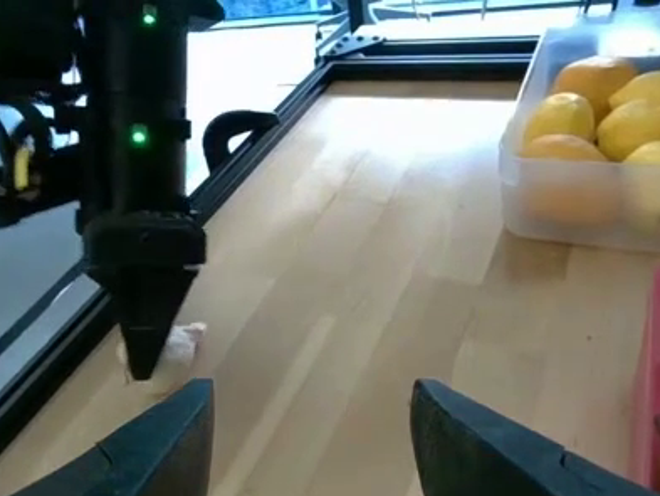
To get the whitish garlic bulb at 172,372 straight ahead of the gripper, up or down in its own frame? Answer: Move the gripper down.
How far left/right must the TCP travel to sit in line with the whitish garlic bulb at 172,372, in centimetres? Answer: 7.5cm left, more or less.
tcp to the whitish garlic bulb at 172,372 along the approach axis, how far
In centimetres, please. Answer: Roughly 22.8cm.
